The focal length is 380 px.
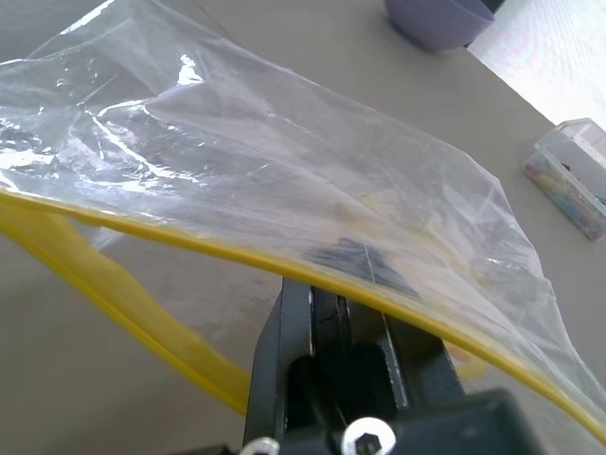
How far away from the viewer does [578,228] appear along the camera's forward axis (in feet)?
1.170

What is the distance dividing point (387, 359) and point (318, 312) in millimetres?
17

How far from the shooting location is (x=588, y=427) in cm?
7.7

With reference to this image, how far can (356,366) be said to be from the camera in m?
0.063

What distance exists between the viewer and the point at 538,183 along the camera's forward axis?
37.1cm

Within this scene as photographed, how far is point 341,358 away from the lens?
0.208 ft

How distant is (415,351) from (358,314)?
1.2 centimetres

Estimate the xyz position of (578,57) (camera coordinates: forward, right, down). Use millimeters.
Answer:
(641, 488, -296)

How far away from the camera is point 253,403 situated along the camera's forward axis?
6.3cm

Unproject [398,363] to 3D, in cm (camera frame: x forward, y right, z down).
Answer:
(5.9, 1.6, 2.2)

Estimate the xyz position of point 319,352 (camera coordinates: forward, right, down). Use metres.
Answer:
(0.065, 0.004, 0.022)

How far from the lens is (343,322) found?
0.068 m

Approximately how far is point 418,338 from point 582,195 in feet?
1.239

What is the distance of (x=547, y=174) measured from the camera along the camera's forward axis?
36.2 cm

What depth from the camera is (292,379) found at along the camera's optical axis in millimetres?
62
